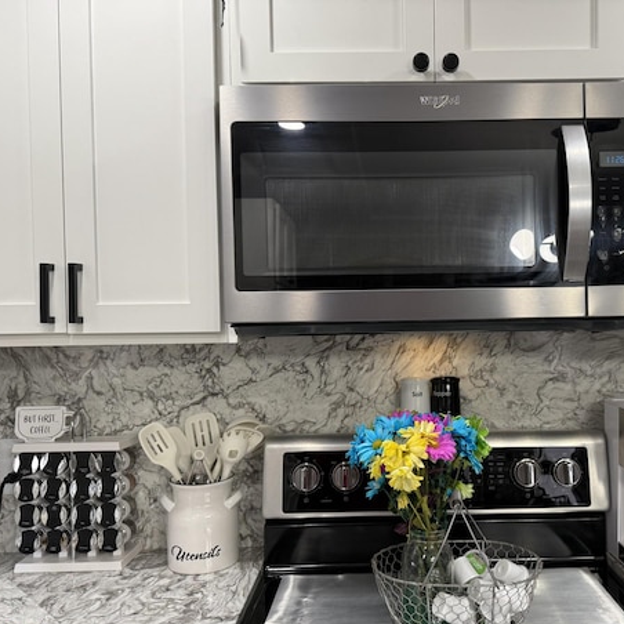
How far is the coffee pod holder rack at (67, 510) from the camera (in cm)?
142.4
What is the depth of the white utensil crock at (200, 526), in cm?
137.3
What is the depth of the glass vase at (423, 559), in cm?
113.6
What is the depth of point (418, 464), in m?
1.111
